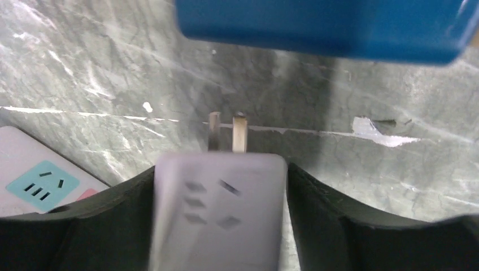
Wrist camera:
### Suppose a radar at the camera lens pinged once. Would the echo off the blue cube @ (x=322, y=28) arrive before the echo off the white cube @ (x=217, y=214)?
yes

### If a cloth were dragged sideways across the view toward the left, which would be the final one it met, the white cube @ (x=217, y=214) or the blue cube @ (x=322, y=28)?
the white cube

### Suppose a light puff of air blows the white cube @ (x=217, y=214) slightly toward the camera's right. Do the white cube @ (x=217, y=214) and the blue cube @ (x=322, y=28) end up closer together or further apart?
closer together

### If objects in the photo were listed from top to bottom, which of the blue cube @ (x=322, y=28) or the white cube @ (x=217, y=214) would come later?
the white cube

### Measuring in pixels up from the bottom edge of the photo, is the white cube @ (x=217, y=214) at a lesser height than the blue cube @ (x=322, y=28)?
yes

